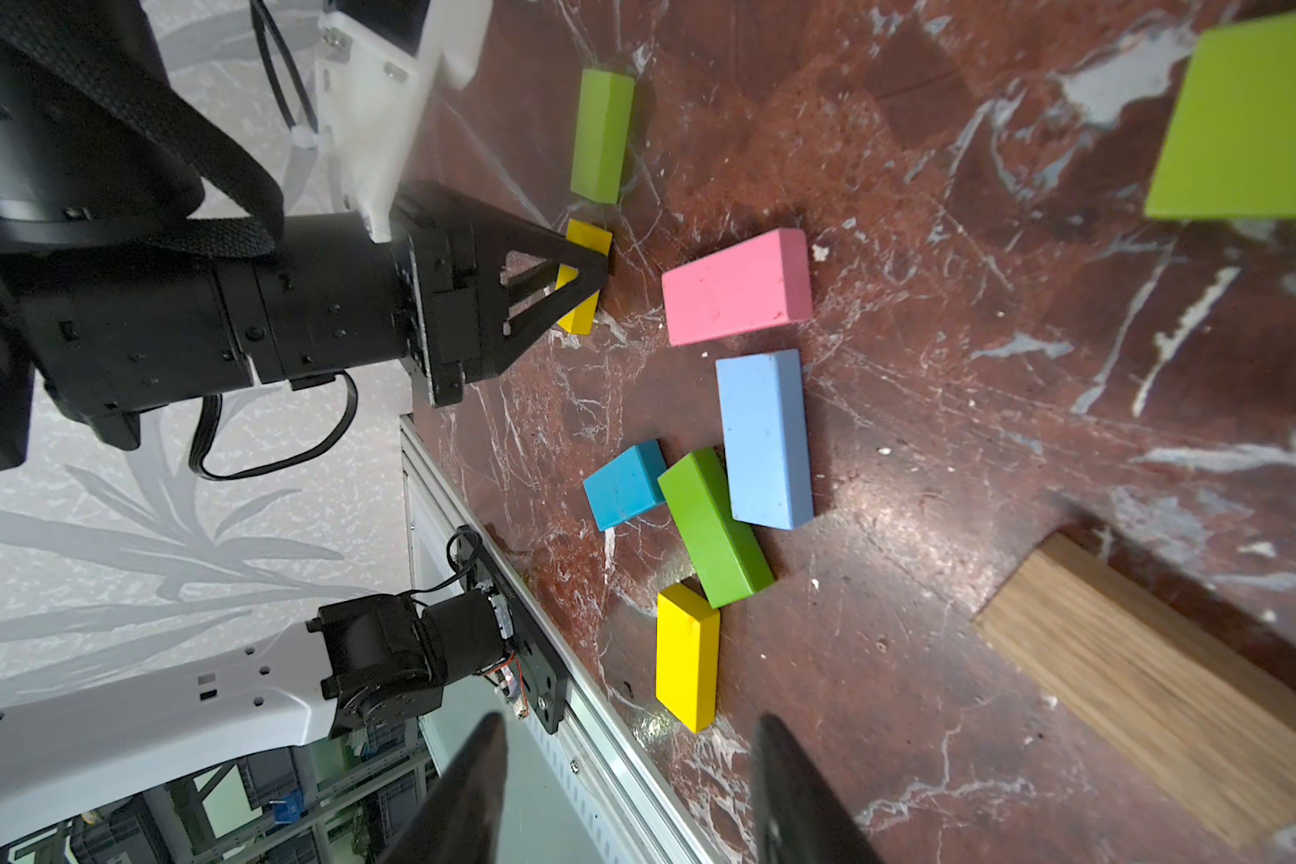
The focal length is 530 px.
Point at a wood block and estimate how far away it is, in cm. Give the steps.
Location: (1238, 748)
Endpoints: (1130, 759), (1214, 637)
Apparent span = √((1214 − 1130)² + (759 − 637)²) = 148 px
Real span ≈ 3.2 cm
Distance from the camera = focal length × real span ÷ apparent span = 530 × 3.2 ÷ 148 = 11.5 cm
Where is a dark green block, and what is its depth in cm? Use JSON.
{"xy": [723, 546], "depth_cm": 22.0}
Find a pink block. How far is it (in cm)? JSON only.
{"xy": [744, 289], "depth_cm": 18.9}
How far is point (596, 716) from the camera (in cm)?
37.3
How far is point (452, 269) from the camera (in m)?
0.192
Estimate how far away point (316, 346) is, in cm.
19.6
